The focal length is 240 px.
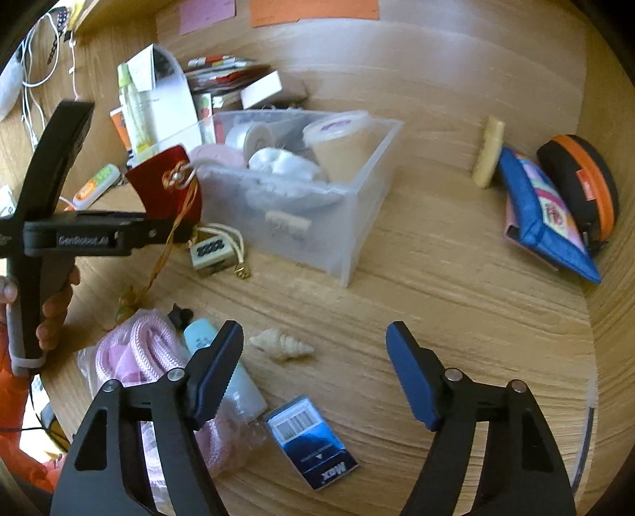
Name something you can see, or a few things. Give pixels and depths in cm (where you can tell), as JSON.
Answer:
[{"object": "small beige block", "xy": [210, 255], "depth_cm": 17.7}, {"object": "pale blue bottle", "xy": [245, 392], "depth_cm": 11.1}, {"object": "black-and-orange case", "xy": [584, 182]}, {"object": "blue wallet", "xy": [543, 214]}, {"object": "tassel", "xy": [129, 304], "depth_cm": 15.0}, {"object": "shell", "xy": [282, 346], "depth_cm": 13.5}]

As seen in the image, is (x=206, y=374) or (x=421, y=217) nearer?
(x=206, y=374)

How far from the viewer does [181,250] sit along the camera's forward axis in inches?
8.01

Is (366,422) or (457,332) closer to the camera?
(366,422)

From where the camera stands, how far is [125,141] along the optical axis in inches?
13.49

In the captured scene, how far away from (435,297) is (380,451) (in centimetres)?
11.1

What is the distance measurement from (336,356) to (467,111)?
347 millimetres

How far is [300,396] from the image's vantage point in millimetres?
118

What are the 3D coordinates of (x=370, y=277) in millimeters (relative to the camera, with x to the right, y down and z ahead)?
(41, 10, 177)

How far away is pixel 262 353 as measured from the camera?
0.140 m

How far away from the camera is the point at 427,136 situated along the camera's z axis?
0.970 feet

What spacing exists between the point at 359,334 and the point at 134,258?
21.9 cm

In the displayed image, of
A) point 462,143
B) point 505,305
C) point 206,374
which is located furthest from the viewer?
point 462,143

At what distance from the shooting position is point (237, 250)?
0.185 metres

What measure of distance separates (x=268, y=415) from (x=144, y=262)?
182mm

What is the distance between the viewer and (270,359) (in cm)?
13.8

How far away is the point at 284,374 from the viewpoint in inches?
5.17

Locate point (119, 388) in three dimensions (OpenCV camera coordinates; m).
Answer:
(-0.065, 0.042, 0.055)
